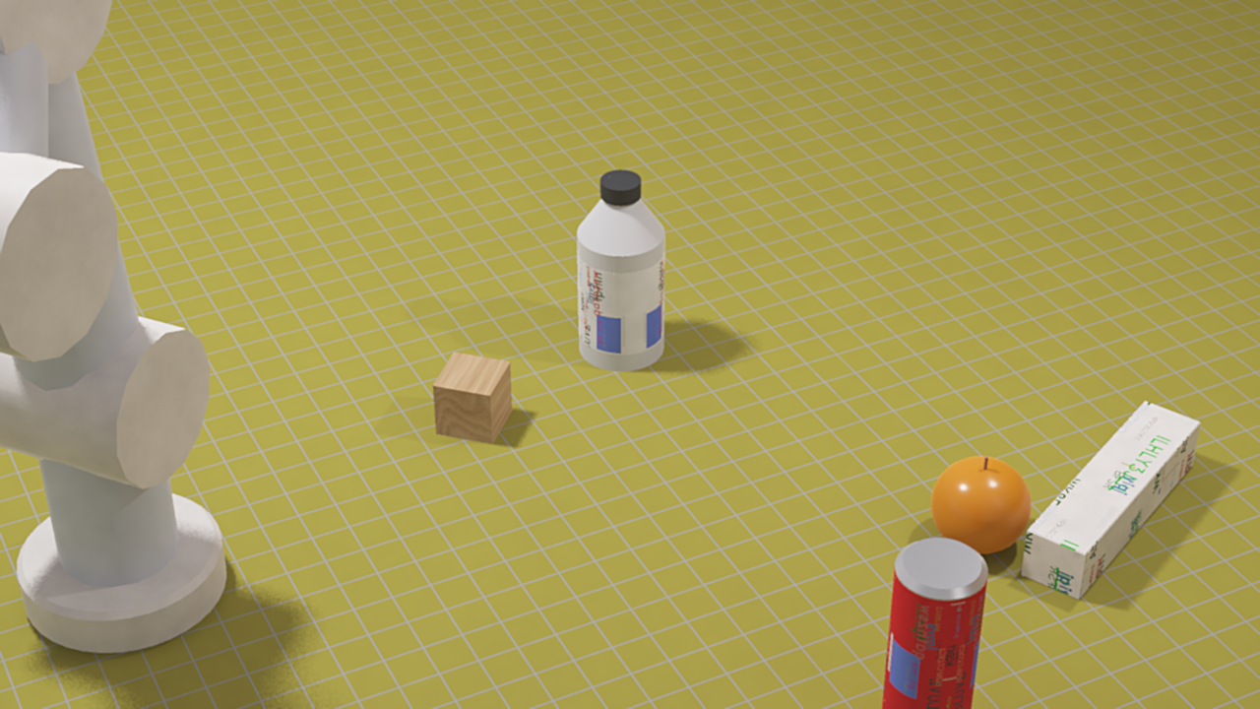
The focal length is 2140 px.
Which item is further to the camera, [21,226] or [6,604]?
[6,604]

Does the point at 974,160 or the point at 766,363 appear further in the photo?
the point at 974,160

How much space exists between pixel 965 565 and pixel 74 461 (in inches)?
20.93

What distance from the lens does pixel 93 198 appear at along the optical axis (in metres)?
1.076

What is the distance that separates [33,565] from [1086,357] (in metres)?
0.781

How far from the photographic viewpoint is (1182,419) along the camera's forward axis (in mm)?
1490

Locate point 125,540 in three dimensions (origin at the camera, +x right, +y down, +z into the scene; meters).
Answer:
(-0.316, 0.116, 1.337)

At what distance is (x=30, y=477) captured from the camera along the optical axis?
1503 millimetres

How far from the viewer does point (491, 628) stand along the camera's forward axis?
1373 mm

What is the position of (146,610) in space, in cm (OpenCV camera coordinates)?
(-30.3, 16.0, 134.0)

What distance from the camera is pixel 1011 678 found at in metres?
1.334

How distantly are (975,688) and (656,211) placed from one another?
1.981 feet

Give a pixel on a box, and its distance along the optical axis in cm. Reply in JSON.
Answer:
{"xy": [1109, 499], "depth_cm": 141.8}

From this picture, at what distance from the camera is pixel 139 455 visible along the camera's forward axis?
1.280m

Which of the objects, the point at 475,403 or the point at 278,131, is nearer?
the point at 475,403

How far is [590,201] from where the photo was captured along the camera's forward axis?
1810mm

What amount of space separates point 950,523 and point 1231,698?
209 millimetres

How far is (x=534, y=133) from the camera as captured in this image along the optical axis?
1.906 metres
